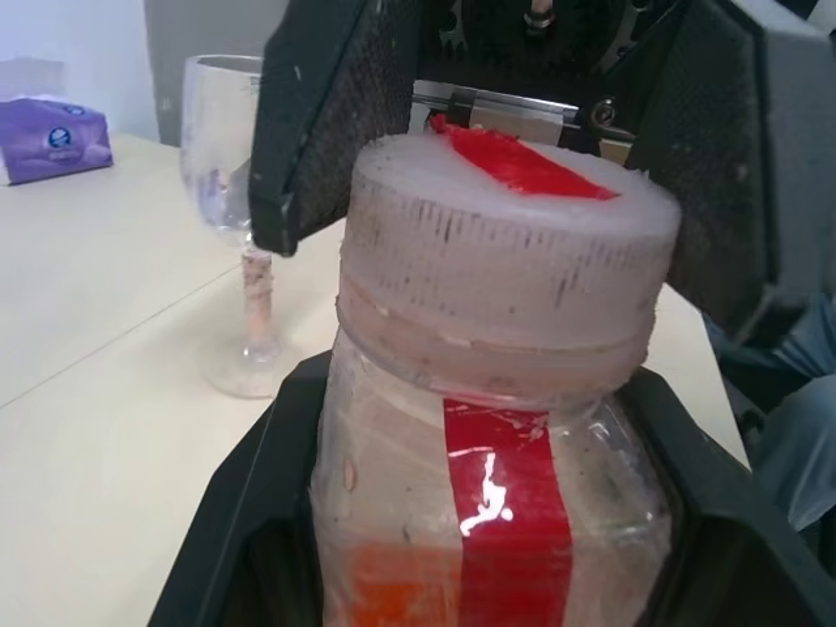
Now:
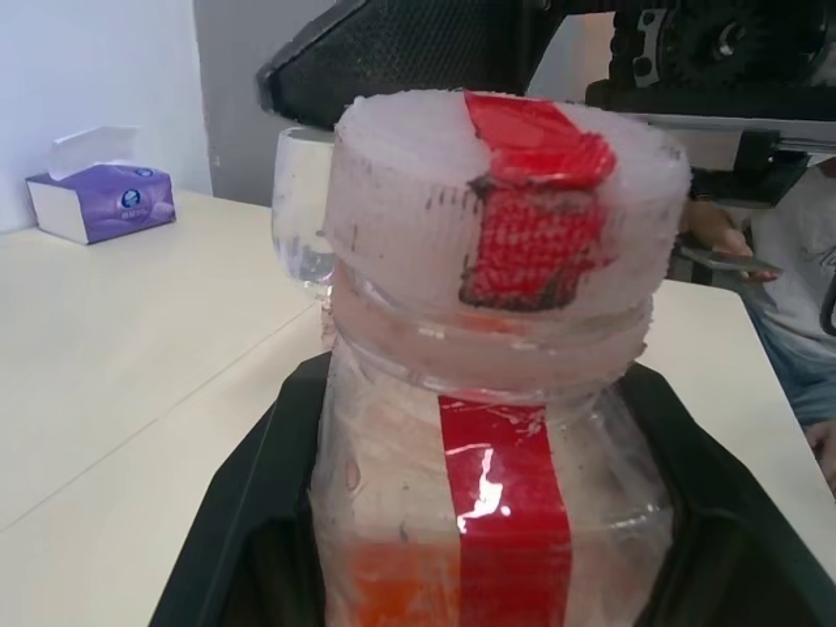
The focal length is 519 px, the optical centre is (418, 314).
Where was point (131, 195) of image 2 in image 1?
[59, 134]
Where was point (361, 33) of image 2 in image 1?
moved
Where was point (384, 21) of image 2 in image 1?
moved
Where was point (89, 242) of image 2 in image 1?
[11, 182]
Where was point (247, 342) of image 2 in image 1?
[177, 294]
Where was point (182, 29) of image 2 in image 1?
out of view
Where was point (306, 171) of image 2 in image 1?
[218, 102]
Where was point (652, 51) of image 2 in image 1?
moved
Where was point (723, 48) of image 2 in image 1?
moved
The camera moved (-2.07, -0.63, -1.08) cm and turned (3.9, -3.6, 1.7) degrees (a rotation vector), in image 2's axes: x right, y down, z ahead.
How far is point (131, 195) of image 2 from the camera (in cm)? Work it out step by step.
Match in image 1: (59, 134)
Lens distortion: small
Without the rotation = (59, 134) rotated by (-3.9, 3.6, -1.7) degrees = (107, 189)
Disparity in x = 107 - 131 = -24 px
Pixels from centre = 107 - 418 = -311 px
Depth = (focal length * move right - pixels from centre * move ahead) / disparity = (519 * (-2.07) - (-311) * (-1.08)) / (-24) = (-1074.33 - 335.88) / (-24) = -1410.21 / (-24) = 58.8 cm
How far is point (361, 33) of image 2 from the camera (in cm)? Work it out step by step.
Match in image 1: it moved, so can't triangulate
Depth by eye ≈ 8.3 cm
